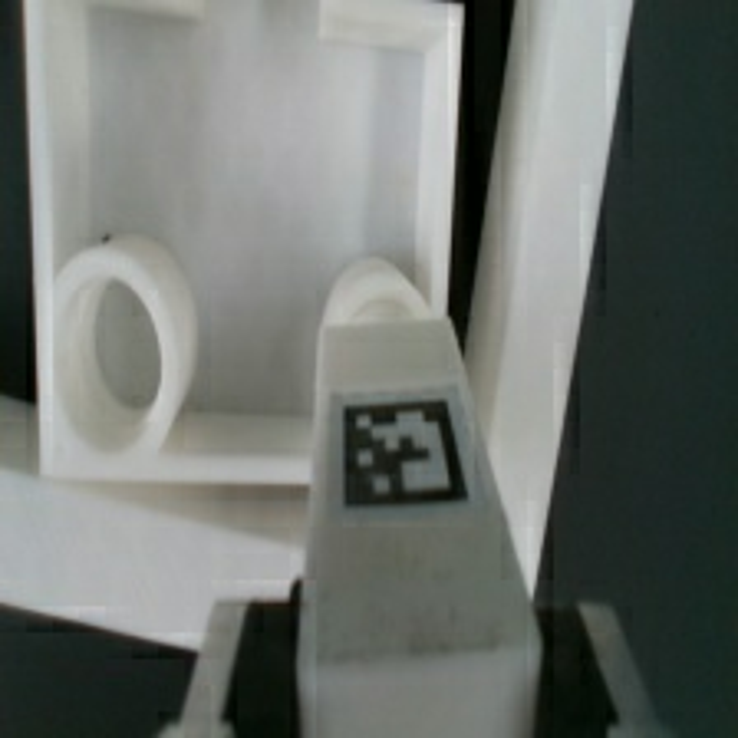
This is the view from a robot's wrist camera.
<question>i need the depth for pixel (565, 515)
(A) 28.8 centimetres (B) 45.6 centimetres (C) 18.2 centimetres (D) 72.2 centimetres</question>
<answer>C</answer>
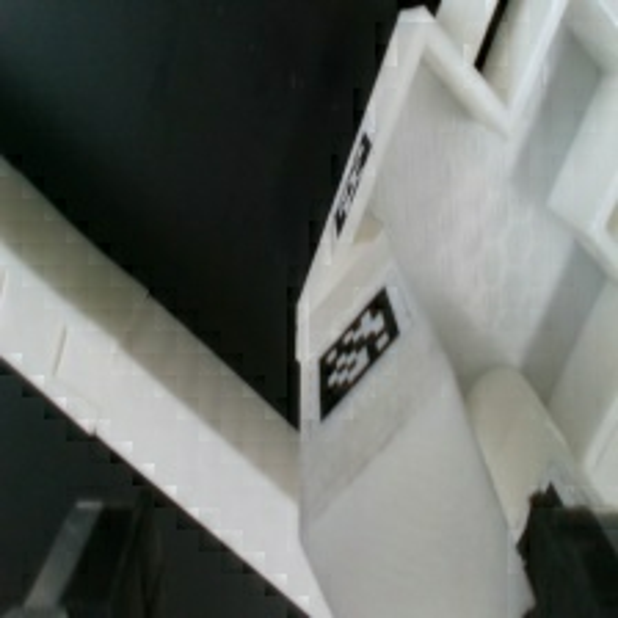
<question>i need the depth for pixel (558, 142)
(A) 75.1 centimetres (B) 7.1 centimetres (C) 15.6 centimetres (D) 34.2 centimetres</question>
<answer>C</answer>
